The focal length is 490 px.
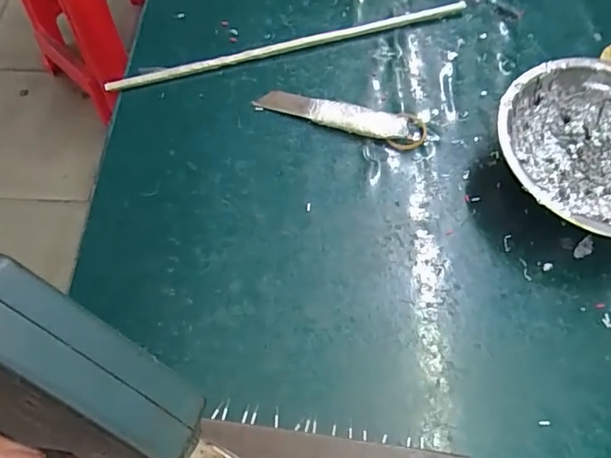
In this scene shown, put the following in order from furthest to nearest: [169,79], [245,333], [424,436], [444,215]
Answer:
1. [169,79]
2. [444,215]
3. [245,333]
4. [424,436]

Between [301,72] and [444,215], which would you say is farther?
[301,72]

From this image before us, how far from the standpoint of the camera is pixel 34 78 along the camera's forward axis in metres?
1.398

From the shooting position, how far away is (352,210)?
12.18 inches

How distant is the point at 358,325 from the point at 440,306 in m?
0.049

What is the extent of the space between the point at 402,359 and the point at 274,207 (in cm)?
12.0

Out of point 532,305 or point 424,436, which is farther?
point 532,305

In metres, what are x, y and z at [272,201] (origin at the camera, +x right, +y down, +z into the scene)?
(-0.021, -0.017, 0.311)

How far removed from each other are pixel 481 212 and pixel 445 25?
162 millimetres

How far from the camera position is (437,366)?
10.45 inches

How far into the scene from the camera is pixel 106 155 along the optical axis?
32.0cm

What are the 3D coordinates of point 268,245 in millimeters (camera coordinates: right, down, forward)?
(-23, 10, 298)

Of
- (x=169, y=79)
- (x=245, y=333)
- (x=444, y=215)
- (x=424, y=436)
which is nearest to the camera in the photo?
(x=424, y=436)

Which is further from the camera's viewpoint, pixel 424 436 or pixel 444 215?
pixel 444 215

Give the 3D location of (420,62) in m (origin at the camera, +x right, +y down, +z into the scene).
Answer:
(0.083, -0.121, 0.361)

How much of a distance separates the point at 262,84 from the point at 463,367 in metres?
0.232

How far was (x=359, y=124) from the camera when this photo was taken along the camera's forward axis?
1.080 feet

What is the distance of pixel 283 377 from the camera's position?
26.1 centimetres

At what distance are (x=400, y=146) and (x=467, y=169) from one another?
46 mm

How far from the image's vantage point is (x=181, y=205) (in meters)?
0.309

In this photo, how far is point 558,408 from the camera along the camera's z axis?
25.6 centimetres

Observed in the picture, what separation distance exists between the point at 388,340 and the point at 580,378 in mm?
105

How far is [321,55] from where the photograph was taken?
36.9cm
